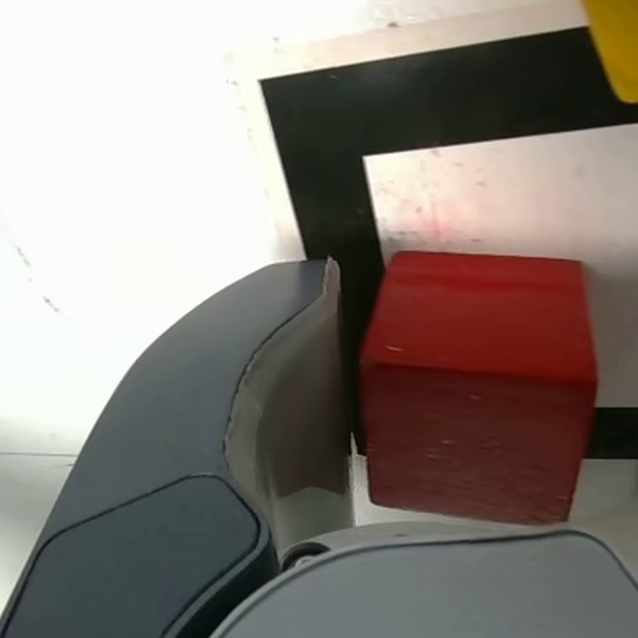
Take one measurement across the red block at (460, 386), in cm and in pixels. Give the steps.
Physical span ≈ 4.0 cm
Edges: (361, 382), (595, 393)
Apparent span = √((595 - 361)² + (393 - 382)²) = 234 px
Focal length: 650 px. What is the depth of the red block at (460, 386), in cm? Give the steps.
Distance = focal length × physical span / apparent span = 650 × 4.0 / 234 = 11.1 cm
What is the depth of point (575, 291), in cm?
12.7
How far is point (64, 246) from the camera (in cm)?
16.7
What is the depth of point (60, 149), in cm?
15.0
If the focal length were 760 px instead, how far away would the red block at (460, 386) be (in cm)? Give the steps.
Distance = focal length × physical span / apparent span = 760 × 4.0 / 234 = 13.0 cm
